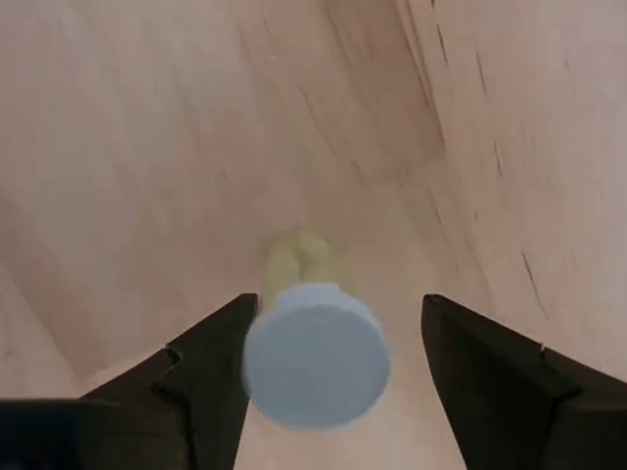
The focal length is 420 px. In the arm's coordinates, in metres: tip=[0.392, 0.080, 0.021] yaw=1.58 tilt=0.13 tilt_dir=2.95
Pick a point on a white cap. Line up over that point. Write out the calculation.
White cap: at (315, 346)
Where the gripper would land: (348, 307)
Error right in the image ≈ -0.011 m
Error up in the image ≈ 0.008 m (measured parallel to the ground, though from here the point appears below the landing spot)
Image right, in the arm's axes = (cos(yaw), sin(yaw)) = (cos(1.58), sin(1.58)) = (-0.009, 1.000)
Image up, in the arm's axes = (-sin(yaw), cos(yaw)) = (-1.000, -0.009)
Move = error right · image right + error up · image up = -0.011 · (-0.009, 1.000) + 0.008 · (-1.000, -0.009) = (-0.008, -0.011) m
Goal = tip + move = (0.392, 0.080) + (-0.008, -0.011) = (0.384, 0.069) m
Distance to move = √((-0.008)² + (-0.011)²) = 0.014 m
Lined up already (within 0.02 m)? 0.014 < 0.02, so yes
